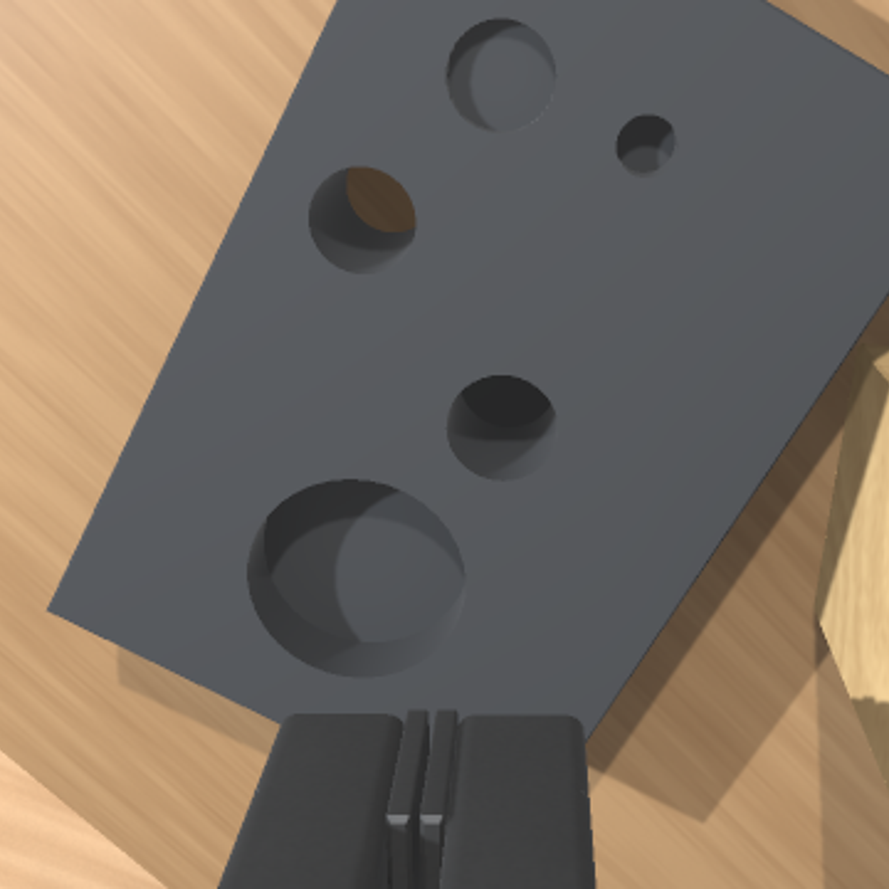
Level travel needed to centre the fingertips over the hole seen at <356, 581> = 1.8 cm
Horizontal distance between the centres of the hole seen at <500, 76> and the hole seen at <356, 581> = 7.8 cm
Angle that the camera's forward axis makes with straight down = 20°
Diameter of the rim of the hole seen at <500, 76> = 1.5 cm
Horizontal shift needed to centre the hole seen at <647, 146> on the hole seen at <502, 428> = 4.5 cm
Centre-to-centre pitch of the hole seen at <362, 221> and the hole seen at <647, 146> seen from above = 4.0 cm
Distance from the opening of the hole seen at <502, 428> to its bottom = 2.4 cm
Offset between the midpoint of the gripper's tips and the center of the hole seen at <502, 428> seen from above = 2.2 cm
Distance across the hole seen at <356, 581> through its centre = 3.4 cm
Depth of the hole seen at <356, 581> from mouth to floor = 1.2 cm
